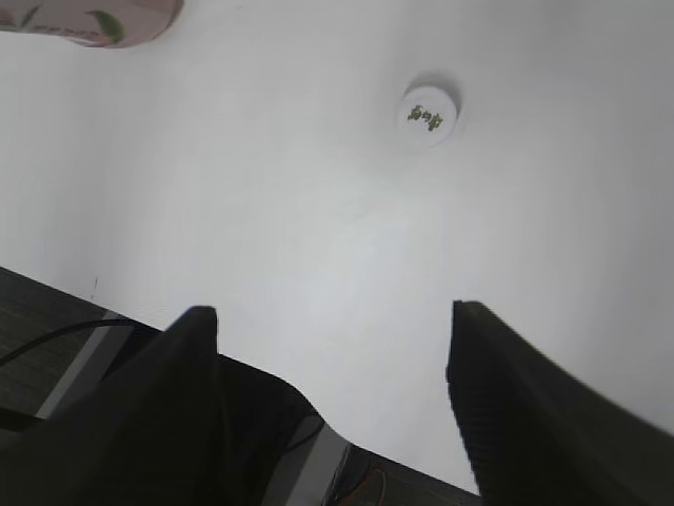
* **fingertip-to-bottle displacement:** left 0.10 m, up 0.06 m, forward 0.14 m
